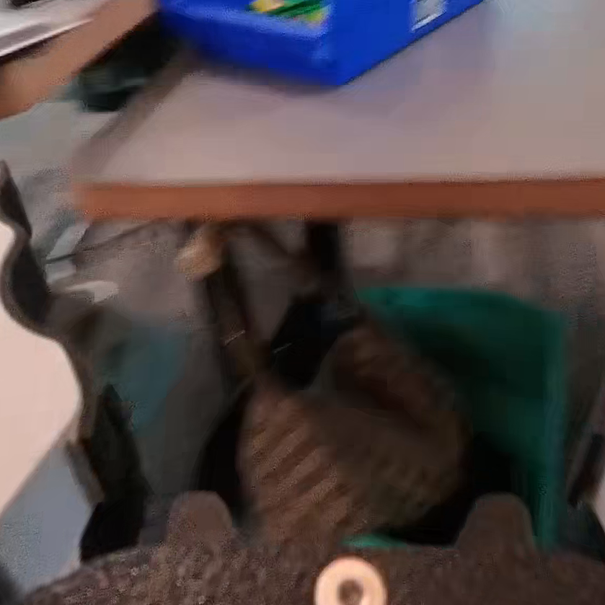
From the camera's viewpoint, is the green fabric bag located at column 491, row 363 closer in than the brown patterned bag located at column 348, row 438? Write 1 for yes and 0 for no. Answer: 0
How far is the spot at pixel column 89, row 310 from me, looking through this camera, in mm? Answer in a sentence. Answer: The range from the camera to the spot at pixel column 89, row 310 is 639 millimetres.
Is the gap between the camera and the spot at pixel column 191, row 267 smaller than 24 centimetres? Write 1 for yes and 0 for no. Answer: 0
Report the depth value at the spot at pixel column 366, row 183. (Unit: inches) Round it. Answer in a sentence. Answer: The camera sees the spot at pixel column 366, row 183 at a depth of 14 inches.
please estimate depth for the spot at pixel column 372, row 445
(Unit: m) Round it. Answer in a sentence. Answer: The depth of the spot at pixel column 372, row 445 is 0.63 metres.
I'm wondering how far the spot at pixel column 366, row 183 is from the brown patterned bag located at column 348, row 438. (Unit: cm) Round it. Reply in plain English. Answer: Straight-line distance, the brown patterned bag located at column 348, row 438 to the spot at pixel column 366, row 183: 33 centimetres.
